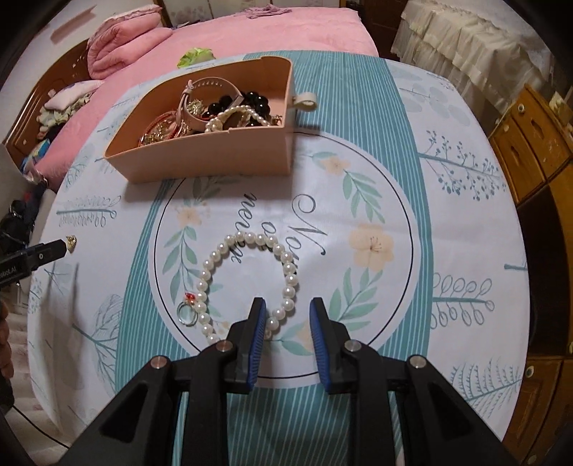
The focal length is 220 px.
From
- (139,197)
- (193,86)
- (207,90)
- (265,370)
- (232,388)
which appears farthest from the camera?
(207,90)

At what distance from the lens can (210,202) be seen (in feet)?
0.531

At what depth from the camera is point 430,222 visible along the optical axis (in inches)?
5.58

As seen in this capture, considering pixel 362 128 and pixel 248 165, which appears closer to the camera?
pixel 248 165

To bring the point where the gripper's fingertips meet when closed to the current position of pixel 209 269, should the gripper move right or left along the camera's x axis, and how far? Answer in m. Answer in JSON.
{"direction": "left", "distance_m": 0.053}

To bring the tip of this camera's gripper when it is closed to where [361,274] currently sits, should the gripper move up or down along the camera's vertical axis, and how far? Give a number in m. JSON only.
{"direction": "up", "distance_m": 0.019}

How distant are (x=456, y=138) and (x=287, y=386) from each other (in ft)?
0.945

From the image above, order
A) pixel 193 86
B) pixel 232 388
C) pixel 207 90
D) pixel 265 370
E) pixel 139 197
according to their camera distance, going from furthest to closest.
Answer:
pixel 207 90, pixel 139 197, pixel 193 86, pixel 265 370, pixel 232 388

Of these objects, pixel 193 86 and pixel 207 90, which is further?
pixel 207 90

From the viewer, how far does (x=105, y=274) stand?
0.493 ft

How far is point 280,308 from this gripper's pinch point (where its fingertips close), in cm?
0.5

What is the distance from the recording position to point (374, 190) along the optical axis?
0.154 m

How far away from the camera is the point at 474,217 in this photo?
5.49 inches

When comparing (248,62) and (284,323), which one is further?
(248,62)

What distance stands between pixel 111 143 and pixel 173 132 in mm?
69

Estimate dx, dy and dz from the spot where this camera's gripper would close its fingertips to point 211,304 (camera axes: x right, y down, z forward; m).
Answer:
(-0.051, 0.002, 0.007)

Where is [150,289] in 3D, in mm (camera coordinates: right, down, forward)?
(-105, 33, 143)

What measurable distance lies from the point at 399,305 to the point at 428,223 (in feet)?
0.223

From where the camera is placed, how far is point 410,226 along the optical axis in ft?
0.467

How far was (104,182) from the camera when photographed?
0.627ft

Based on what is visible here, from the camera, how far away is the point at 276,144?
0.431 ft

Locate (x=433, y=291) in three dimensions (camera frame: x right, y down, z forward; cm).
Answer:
(10.1, 3.0, 12.6)

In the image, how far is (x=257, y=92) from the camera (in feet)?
0.607

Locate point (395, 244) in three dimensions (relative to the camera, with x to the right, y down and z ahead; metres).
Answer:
(0.075, -0.002, 0.139)

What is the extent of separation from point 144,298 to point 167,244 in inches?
1.87

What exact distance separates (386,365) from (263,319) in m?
0.069

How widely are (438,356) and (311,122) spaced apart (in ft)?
0.728
